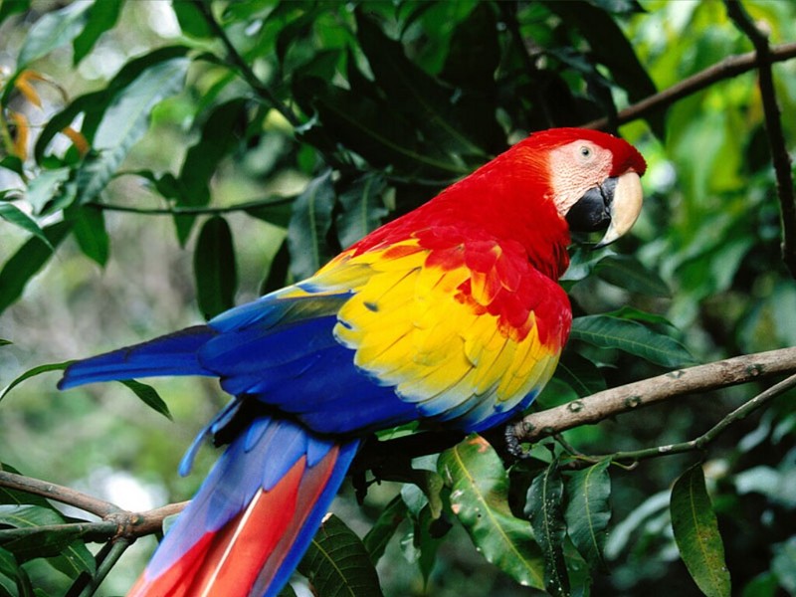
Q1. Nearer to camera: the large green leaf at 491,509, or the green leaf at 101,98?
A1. The large green leaf

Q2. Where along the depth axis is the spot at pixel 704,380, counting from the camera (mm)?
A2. 1051mm

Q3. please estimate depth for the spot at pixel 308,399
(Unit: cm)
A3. 105.3cm

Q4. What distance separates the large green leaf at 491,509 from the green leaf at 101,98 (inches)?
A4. 28.9in

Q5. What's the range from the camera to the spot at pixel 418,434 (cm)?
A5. 114.0cm

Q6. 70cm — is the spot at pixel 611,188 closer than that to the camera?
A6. Nope

